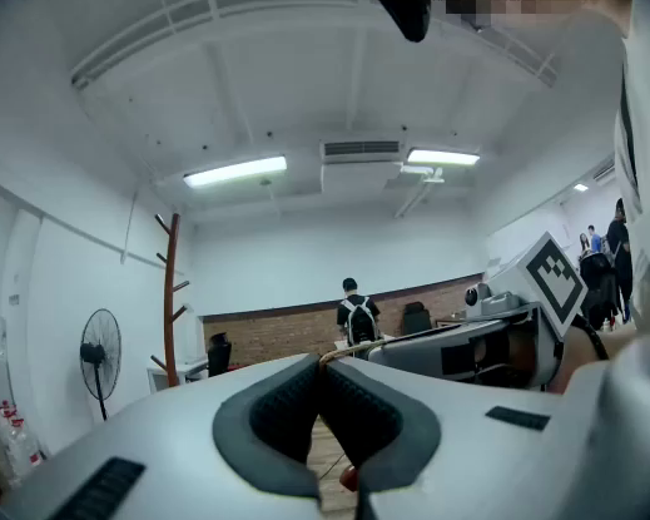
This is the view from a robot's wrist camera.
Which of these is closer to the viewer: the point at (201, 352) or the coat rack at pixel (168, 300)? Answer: The coat rack at pixel (168, 300)
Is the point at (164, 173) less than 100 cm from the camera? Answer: No
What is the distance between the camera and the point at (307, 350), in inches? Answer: 112.8 in
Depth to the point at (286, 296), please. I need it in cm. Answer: 297.0 cm
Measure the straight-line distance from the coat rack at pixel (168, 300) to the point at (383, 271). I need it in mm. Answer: 3062 mm
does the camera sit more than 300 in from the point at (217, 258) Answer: No
